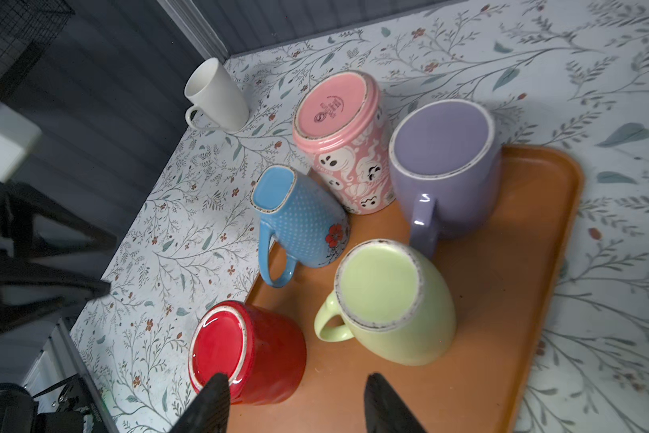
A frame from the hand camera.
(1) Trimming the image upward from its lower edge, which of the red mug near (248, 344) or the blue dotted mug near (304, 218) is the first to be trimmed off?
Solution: the red mug
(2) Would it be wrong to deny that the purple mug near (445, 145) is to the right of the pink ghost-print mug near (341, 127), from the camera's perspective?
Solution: yes
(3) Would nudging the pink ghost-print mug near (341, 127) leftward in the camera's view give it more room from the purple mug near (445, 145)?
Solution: yes
